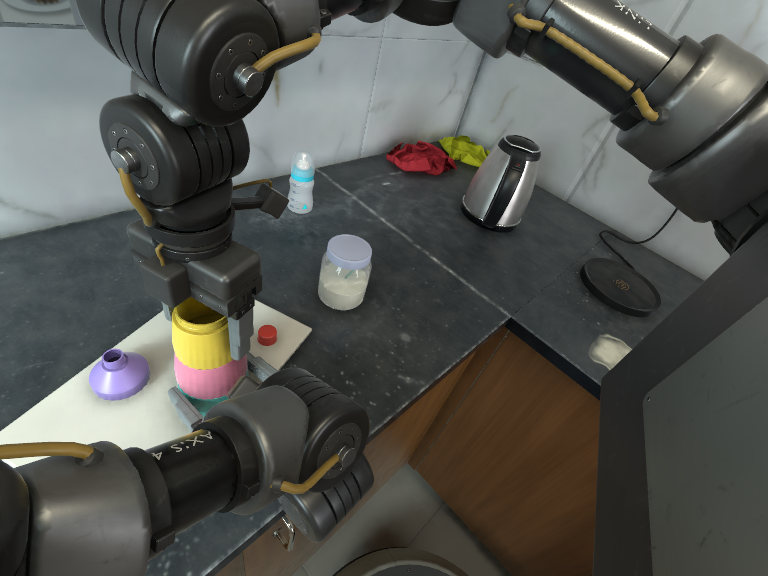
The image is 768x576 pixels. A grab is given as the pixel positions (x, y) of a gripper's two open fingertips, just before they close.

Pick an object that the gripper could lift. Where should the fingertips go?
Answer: [[320, 256], [374, 268]]

